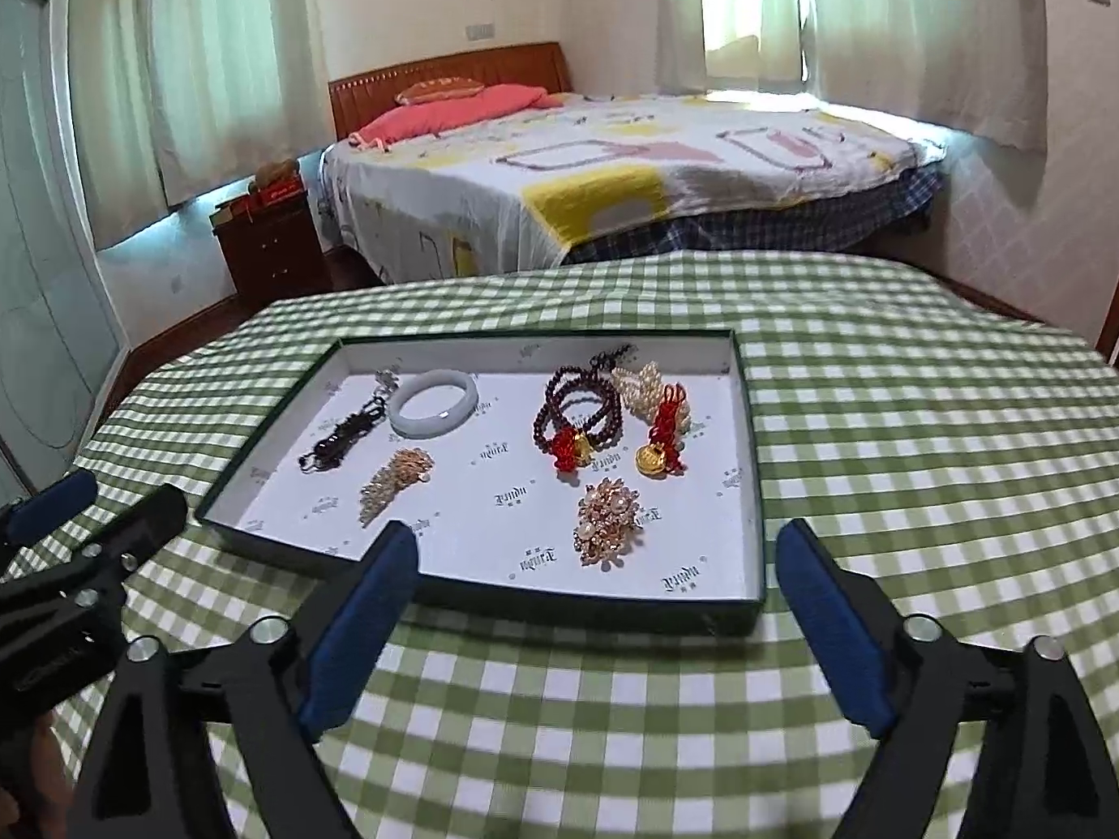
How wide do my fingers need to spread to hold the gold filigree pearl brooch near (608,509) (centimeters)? approximately 3.1 centimeters
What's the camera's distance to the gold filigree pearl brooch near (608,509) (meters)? approximately 0.261 meters
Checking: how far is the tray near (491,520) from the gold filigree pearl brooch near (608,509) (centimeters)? approximately 6.6 centimeters
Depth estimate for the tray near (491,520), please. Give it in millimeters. approximately 268 millimeters
